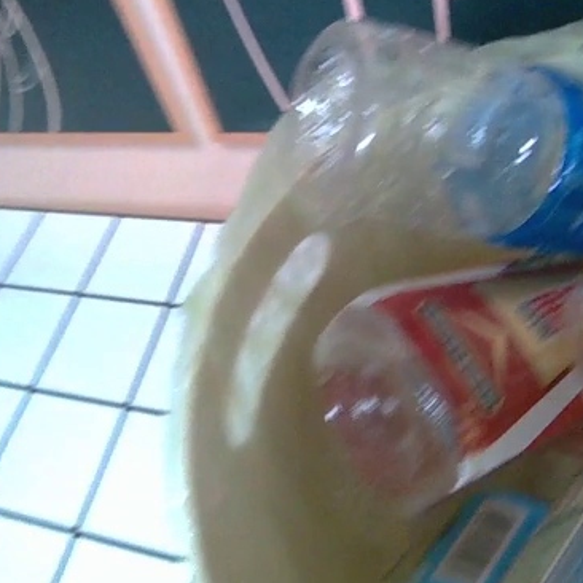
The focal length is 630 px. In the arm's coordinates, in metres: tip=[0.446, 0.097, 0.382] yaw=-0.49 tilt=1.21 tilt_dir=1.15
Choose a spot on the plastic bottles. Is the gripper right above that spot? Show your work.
Plastic bottles: pixel (473, 363)
Where the gripper would land: below the image
Error right in the image ≈ 0.039 m
Error up in the image ≈ 0.059 m
Image right, in the arm's axes = (cos(yaw), sin(yaw)) = (cos(-0.49), sin(-0.49)) = (0.882, -0.471)
Image up, in the arm's axes = (-sin(yaw), cos(yaw)) = (0.471, 0.882)
Move = error right × image right + error up × image up = 0.039 × (0.882, -0.471) + 0.059 × (0.471, 0.882) = (0.062, 0.034) m
Target = tip + move = (0.446, 0.097) + (0.062, 0.034) = (0.508, 0.131) m
Length of the move = √(0.062² + 0.034²) = 0.071 m
Lined up (within 0.02 m)? 0.071 ≥ 0.02, so no
